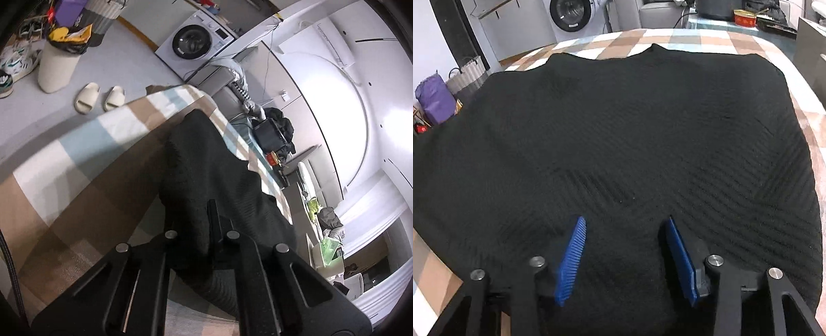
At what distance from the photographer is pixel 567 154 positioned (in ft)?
0.591

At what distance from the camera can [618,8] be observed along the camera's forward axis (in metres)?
1.468

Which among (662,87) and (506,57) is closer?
(662,87)

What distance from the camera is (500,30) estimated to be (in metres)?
2.179

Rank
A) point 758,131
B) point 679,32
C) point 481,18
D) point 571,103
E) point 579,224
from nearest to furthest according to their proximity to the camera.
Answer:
point 579,224 < point 758,131 < point 571,103 < point 679,32 < point 481,18

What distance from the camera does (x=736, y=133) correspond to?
0.492 feet

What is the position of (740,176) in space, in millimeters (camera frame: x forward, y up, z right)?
(127, -6, 83)

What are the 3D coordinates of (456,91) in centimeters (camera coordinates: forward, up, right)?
(128.0, 64.3, -138.0)

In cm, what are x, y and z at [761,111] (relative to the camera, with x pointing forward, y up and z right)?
(15.5, 5.2, 13.0)

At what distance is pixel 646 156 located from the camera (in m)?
0.161

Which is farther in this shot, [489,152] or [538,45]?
[538,45]

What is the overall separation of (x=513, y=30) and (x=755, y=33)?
112.86 inches

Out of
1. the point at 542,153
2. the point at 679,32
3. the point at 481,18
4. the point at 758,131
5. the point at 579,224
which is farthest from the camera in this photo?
the point at 481,18

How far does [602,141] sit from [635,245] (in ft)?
0.318

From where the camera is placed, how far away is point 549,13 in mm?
1802

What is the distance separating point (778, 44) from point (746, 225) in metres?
1.111

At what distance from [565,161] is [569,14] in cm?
240.3

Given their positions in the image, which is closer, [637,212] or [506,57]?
[637,212]

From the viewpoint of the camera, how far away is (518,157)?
0.631 feet

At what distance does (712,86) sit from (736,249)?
0.577 feet

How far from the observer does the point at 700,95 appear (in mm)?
199

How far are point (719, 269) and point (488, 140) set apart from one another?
0.864 feet

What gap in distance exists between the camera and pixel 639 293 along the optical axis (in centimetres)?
9.9
